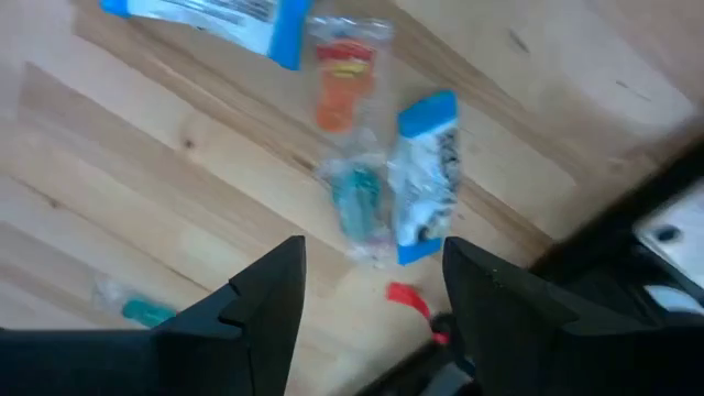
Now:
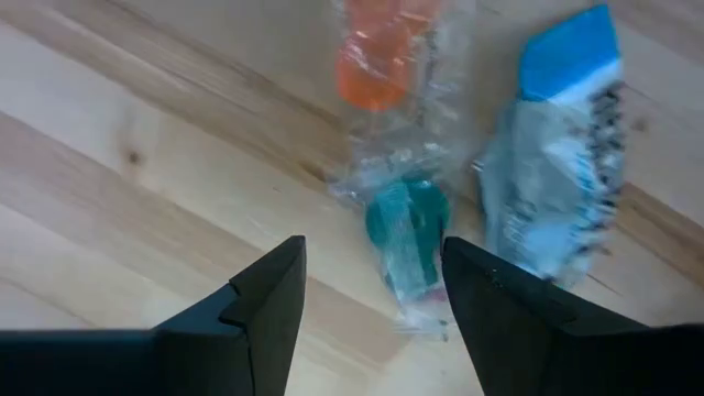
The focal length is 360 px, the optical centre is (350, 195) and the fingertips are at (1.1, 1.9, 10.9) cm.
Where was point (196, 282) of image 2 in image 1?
[221, 225]
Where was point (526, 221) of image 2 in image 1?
[414, 196]
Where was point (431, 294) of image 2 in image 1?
[368, 239]
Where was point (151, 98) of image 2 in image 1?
[205, 111]
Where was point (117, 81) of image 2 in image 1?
[185, 100]
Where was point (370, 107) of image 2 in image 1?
[334, 132]
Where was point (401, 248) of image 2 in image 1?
[352, 210]
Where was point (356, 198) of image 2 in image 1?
[327, 179]
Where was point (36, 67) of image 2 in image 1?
[136, 86]
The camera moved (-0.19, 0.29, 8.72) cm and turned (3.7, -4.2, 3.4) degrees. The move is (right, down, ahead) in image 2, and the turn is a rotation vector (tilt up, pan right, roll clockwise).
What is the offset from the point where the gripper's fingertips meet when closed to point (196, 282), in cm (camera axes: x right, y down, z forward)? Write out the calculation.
In image 1: (221, 225)
Lens distortion: small
With the camera's turn undone = (221, 225) rotated by (-3.7, 4.2, -3.4) degrees = (252, 254)
Parallax in x = 252 - 196 = 56 px
Pixels from centre = 252 - 350 = -98 px
Depth = (focal length * move right - pixels from centre * move ahead) / parallax = (360 * (-0.19) - (-98) * 8.72) / 56 = (-68.4 - (-854.56)) / 56 = 786.16 / 56 = 14.0 cm
Right of the camera = (x - centre x) * depth / focal length = (196 - 350) * 14.0 / 360 = -6.0 cm
Down from the camera = (y - centre y) * depth / focal length = (282 - 195) * 14.0 / 360 = 3.4 cm
Offset = (right, down, depth) - fingertips = (-6.0, 3.4, 14.0) - (1.1, 1.9, 10.9) = (-7.1, 1.5, 3.1) cm
If I closed now, would that point be between the fingertips? no
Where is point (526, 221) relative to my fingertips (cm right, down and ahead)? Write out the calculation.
In image 1: (414, 196)
Lens distortion: small
With the camera's turn undone = (414, 196) rotated by (-3.7, 4.2, -3.4) degrees = (442, 215)
Parallax in x = 442 - 526 = -84 px
Pixels from centre = 442 - 350 = 92 px
Depth = (focal length * move right - pixels from centre * move ahead) / parallax = (360 * (-0.19) - 92 * 8.72) / (-84) = (-68.4 - 802.24) / (-84) = -870.64 / (-84) = 10.4 cm
Right of the camera = (x - centre x) * depth / focal length = (526 - 350) * 10.4 / 360 = 5.1 cm
Down from the camera = (y - centre y) * depth / focal length = (221 - 195) * 10.4 / 360 = 0.8 cm
Offset = (right, down, depth) - fingertips = (5.1, 0.8, 10.4) - (1.1, 1.9, 10.9) = (4.0, -1.1, -0.5) cm
If I closed now, would that point be between the fingertips? maybe
